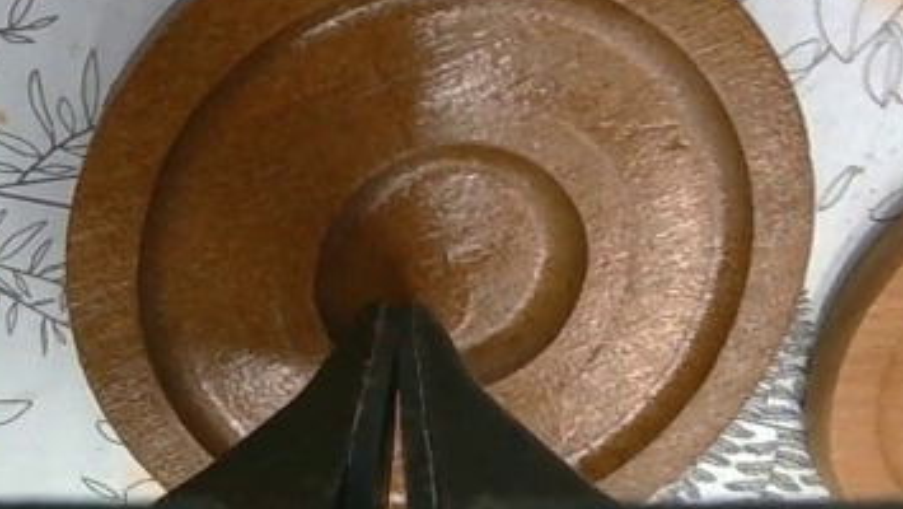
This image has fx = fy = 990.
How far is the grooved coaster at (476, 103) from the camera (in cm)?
14.0
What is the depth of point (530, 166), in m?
0.142
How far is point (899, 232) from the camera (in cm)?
16.4
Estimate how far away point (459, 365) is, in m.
0.116
